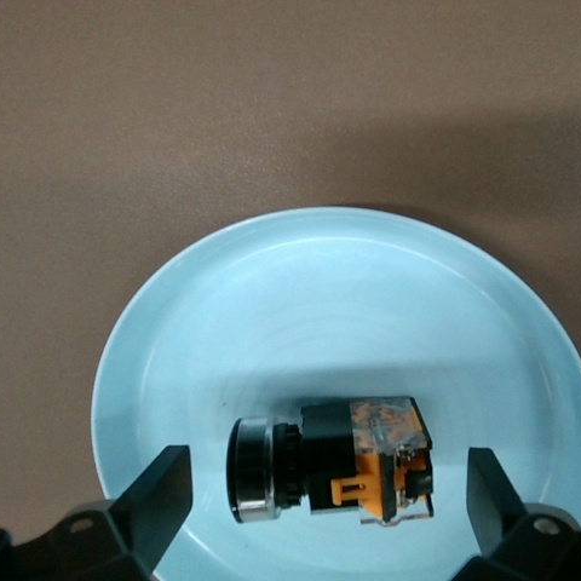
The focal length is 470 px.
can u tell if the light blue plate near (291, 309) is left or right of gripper left
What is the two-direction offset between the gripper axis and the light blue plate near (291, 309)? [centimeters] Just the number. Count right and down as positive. (-1.4, -5.7)
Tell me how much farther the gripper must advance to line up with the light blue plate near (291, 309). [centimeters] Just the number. 0.9
